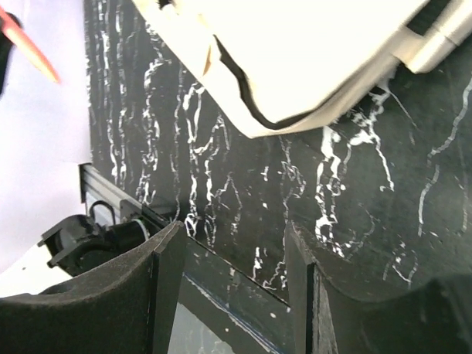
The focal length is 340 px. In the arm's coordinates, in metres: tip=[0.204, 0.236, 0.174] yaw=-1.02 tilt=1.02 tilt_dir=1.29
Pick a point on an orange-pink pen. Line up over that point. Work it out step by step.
Orange-pink pen: pixel (13, 31)
Spot straight below the gripper: (393, 184)
Error right in the picture ≈ -0.203 m
Error up in the picture ≈ 0.115 m
Picture right, in the arm's axes = (cos(yaw), sin(yaw)) = (cos(-1.02), sin(-1.02)) = (0.523, -0.852)
Picture up, in the arm's axes = (-sin(yaw), cos(yaw)) = (0.852, 0.523)
Move = error right · picture right + error up · picture up = -0.203 · (0.523, -0.852) + 0.115 · (0.852, 0.523) = (-0.008, 0.233) m
Goal = tip + move = (0.204, 0.236) + (-0.008, 0.233) = (0.196, 0.469) m
Distance to move = √((-0.008)² + 0.233²) = 0.233 m
Already lined up (within 0.02 m)? 0.233 ≥ 0.02, so no
